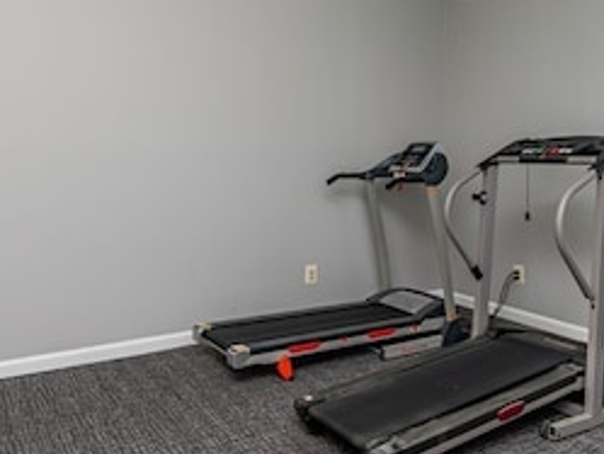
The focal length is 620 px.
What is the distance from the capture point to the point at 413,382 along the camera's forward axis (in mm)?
2924

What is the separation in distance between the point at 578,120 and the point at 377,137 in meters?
1.39

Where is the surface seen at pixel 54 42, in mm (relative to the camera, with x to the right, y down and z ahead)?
(-1340, -1022, 3350)

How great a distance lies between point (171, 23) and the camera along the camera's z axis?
3.67 meters

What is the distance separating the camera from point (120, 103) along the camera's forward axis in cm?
357

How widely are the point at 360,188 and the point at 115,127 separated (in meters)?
1.78

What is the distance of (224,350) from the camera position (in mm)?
3424

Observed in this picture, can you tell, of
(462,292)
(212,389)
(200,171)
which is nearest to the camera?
(212,389)

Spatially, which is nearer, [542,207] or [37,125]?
[37,125]

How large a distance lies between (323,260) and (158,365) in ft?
4.42

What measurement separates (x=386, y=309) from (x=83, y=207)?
198 centimetres

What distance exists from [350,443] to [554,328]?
221cm

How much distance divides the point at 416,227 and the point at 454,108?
973 mm

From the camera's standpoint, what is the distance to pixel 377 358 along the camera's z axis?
3.70 meters

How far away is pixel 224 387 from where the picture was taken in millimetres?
3304

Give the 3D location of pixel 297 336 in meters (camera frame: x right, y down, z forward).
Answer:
(-0.01, 0.59, 3.59)

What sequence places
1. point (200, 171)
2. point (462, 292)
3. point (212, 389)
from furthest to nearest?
point (462, 292) → point (200, 171) → point (212, 389)

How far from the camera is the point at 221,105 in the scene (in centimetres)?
388

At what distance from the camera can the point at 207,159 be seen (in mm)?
3877

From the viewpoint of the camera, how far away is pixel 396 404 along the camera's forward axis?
2707 mm

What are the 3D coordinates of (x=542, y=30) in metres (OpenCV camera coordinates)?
(1.62, -1.33, 3.96)

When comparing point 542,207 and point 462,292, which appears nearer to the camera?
point 542,207

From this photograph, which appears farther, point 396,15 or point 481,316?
point 396,15
